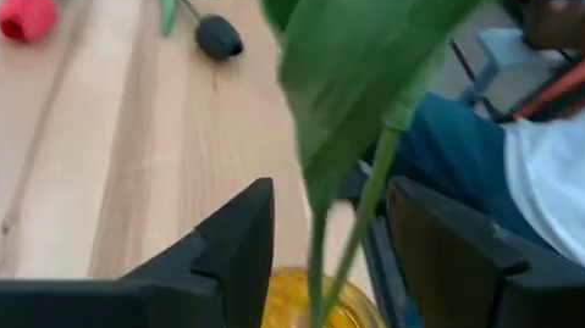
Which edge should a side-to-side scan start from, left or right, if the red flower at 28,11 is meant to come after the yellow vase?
Right.
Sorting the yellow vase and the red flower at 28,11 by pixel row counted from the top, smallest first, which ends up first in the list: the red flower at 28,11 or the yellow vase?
The red flower.
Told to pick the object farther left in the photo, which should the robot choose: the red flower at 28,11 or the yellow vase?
The red flower.
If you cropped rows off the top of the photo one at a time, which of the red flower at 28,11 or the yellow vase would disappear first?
The red flower.
